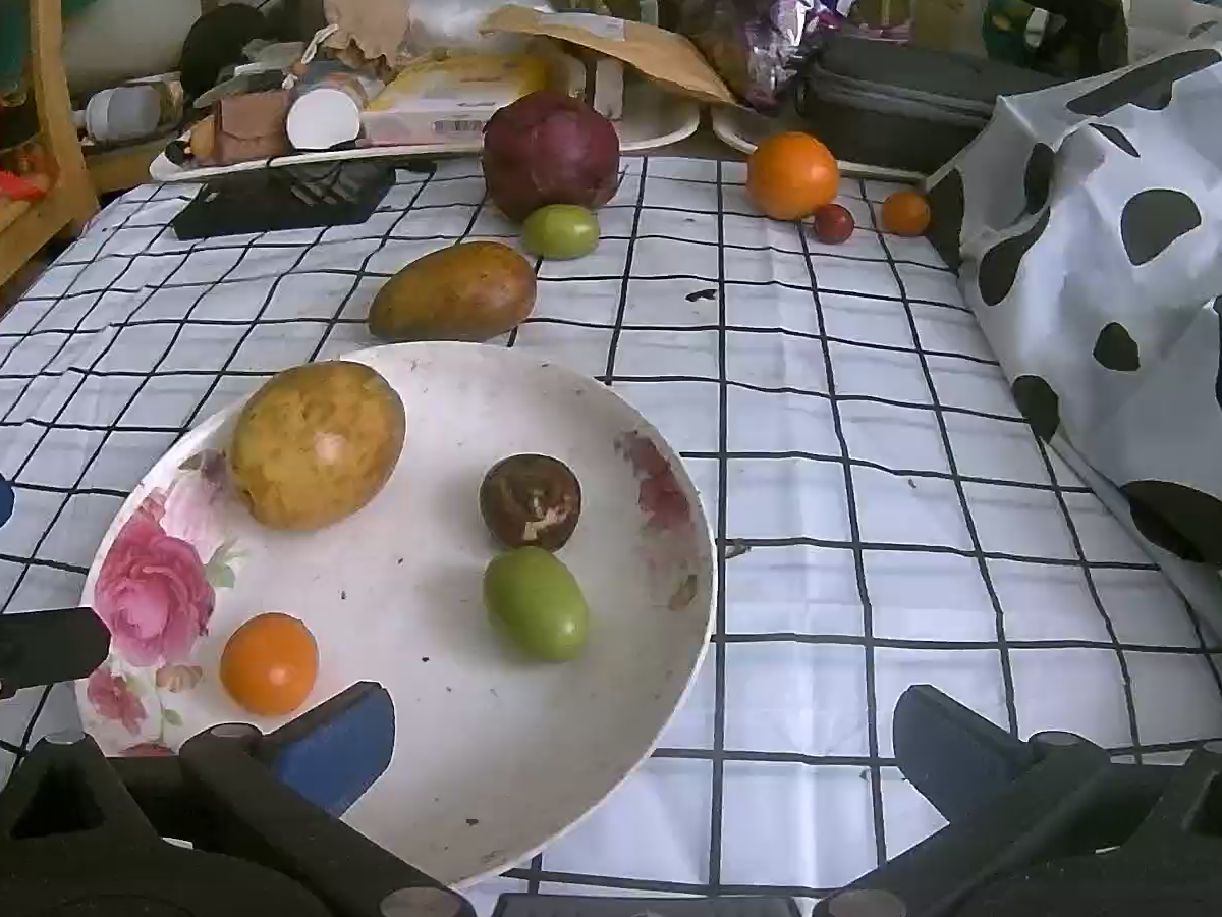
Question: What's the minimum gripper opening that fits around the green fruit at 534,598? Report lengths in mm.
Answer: approx. 26mm

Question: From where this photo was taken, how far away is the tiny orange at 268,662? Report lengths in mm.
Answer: approx. 190mm

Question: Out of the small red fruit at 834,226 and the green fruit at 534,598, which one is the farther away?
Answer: the small red fruit

